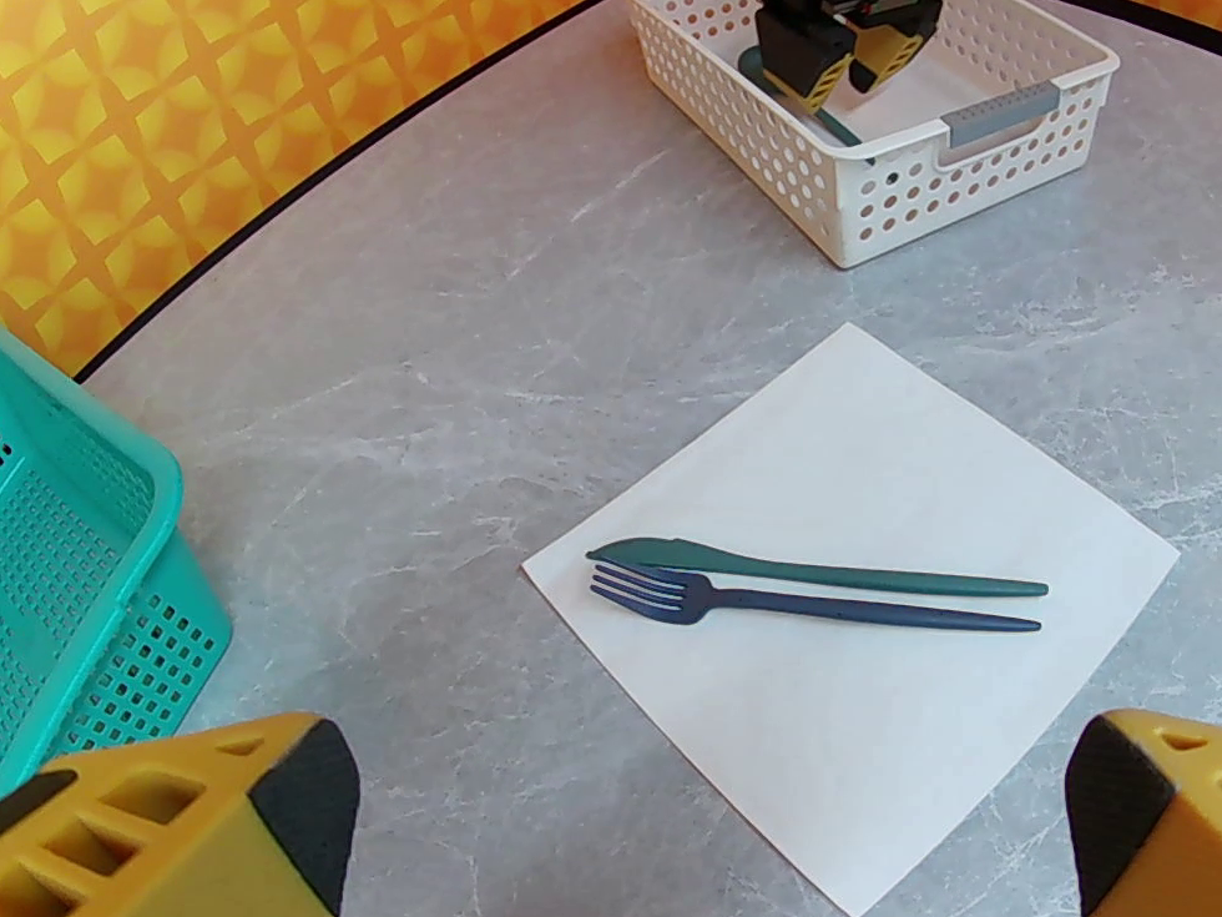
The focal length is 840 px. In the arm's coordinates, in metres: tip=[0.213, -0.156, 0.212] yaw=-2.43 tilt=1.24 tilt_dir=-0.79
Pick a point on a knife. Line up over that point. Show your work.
Knife: pixel (652, 554)
Spot straight below the gripper: (756, 888)
Gap right in the picture ≈ -0.035 m
Gap up in the picture ≈ 0.142 m
Picture right, in the arm's axes = (cos(yaw), sin(yaw)) = (cos(-2.43), sin(-2.43)) = (-0.757, -0.653)
Picture up, in the arm's axes = (-sin(yaw), cos(yaw)) = (0.653, -0.757)
Move = gap right × picture right + gap up × picture up = -0.035 × (-0.757, -0.653) + 0.142 × (0.653, -0.757) = (0.119, -0.085) m
Target = tip + move = (0.213, -0.156) + (0.119, -0.085) = (0.332, -0.241) m
Distance to move = √(0.119² + (-0.085)²) = 0.146 m
Lined up before the move (within 0.02 m)? 0.146 ≥ 0.02, so no
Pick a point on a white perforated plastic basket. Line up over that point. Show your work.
White perforated plastic basket: pixel (879, 195)
Spot straight below the gripper: (756, 888)
Gap right in the picture ≈ 0.087 m
Gap up in the picture ≈ 0.304 m
Picture right, in the arm's axes = (cos(yaw), sin(yaw)) = (cos(-2.43), sin(-2.43)) = (-0.757, -0.653)
Picture up, in the arm's axes = (-sin(yaw), cos(yaw)) = (0.653, -0.757)
Move = gap right × picture right + gap up × picture up = 0.087 × (-0.757, -0.653) + 0.304 × (0.653, -0.757) = (0.133, -0.287) m
Target = tip + move = (0.213, -0.156) + (0.133, -0.287) = (0.346, -0.443) m
Distance to move = √(0.133² + (-0.287)²) = 0.316 m
Lined up before the move (within 0.02 m)? 0.316 ≥ 0.02, so no
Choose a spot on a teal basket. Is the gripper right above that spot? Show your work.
Teal basket: pixel (54, 620)
Spot straight below the gripper: (756, 888)
Gap right in the picture ≈ -0.383 m
Gap up in the picture ≈ 0.102 m
Picture right, in the arm's axes = (cos(yaw), sin(yaw)) = (cos(-2.43), sin(-2.43)) = (-0.757, -0.653)
Picture up, in the arm's axes = (-sin(yaw), cos(yaw)) = (0.653, -0.757)
Move = gap right × picture right + gap up × picture up = -0.383 × (-0.757, -0.653) + 0.102 × (0.653, -0.757) = (0.357, 0.173) m
Target = tip + move = (0.213, -0.156) + (0.357, 0.173) = (0.570, 0.017) m
Distance to move = √(0.357² + 0.173²) = 0.397 m
Lined up (within 0.02 m)? 0.397 ≥ 0.02, so no
